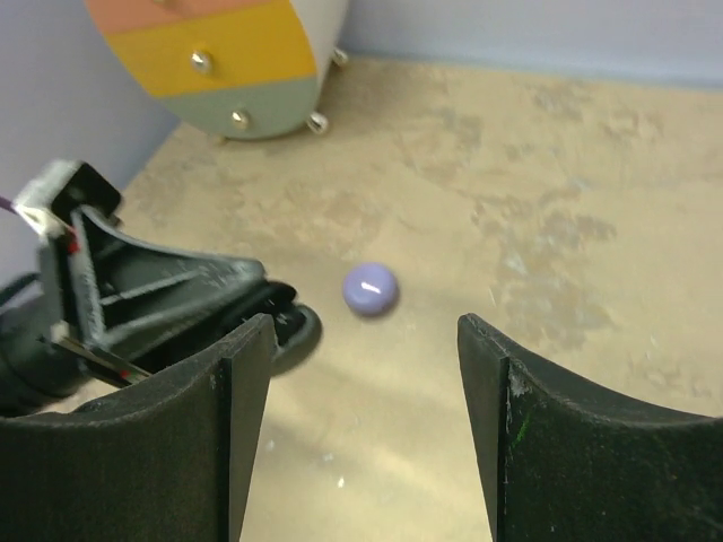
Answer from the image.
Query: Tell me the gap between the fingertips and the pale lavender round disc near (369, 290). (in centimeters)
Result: From the fingertips, the distance to the pale lavender round disc near (369, 290) comes to 25.1 centimeters.
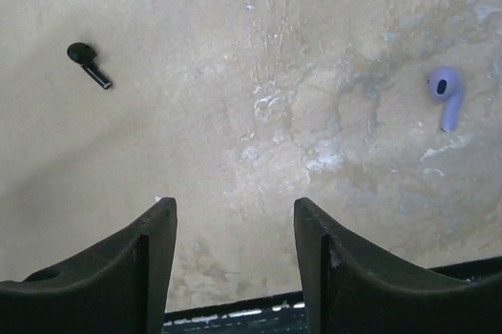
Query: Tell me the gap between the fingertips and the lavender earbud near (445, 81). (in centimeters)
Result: From the fingertips, the distance to the lavender earbud near (445, 81) comes to 10.9 centimeters.
